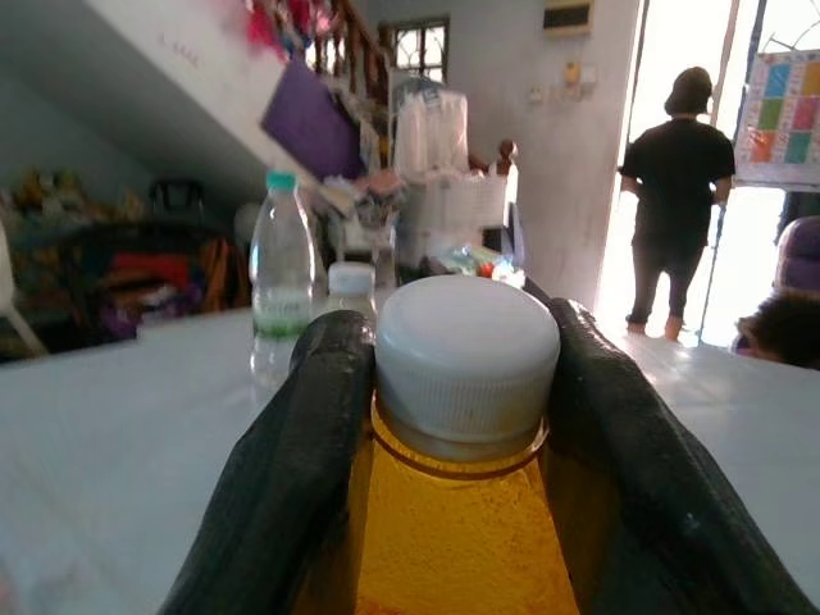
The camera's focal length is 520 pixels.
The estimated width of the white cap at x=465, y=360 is 1.0 inches.
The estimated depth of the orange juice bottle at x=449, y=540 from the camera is 3.2 inches.
